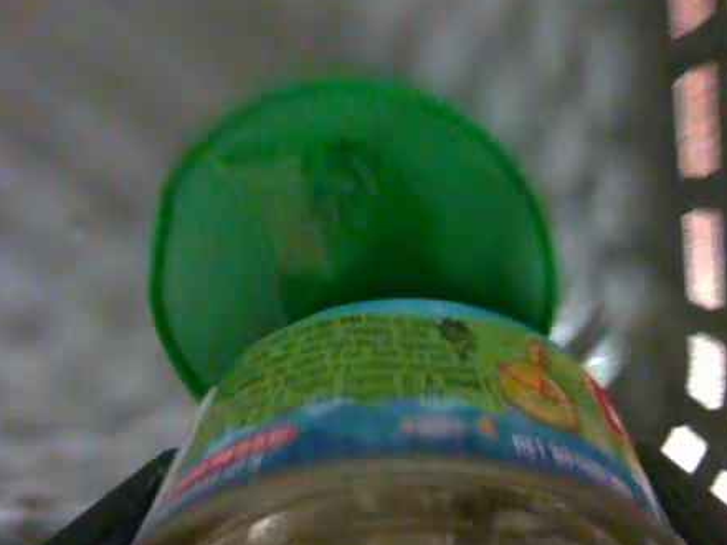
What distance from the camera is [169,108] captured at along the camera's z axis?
0.167 m

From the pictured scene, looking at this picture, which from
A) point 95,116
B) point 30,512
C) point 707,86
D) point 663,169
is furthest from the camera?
point 30,512

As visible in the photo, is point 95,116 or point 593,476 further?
point 95,116

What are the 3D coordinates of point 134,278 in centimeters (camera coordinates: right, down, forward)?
(-7.3, 0.2, 18.0)

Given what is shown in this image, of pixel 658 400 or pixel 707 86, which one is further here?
pixel 658 400

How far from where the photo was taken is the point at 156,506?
0.066 meters

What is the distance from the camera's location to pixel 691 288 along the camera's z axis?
0.467 feet

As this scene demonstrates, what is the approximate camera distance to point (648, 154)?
150mm

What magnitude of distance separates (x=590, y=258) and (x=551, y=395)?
0.364 ft

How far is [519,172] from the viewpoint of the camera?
158 mm

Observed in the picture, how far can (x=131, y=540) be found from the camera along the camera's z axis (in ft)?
0.218

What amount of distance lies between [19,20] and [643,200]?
192mm

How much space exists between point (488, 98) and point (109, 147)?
0.116 m

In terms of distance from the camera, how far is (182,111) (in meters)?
0.167

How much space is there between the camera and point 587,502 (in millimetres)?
58

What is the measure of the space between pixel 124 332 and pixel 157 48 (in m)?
0.090

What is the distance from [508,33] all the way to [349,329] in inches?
4.74

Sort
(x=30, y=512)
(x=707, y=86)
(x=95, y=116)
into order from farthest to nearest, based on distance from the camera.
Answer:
(x=30, y=512) → (x=95, y=116) → (x=707, y=86)

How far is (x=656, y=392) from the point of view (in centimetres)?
16.2

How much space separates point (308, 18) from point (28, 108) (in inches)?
3.51

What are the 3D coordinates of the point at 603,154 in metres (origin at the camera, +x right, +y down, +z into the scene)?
(0.073, -0.036, 0.156)

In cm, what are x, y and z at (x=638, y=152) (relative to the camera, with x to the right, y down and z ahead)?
(8.2, -3.6, 15.2)

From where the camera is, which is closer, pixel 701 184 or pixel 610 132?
pixel 701 184
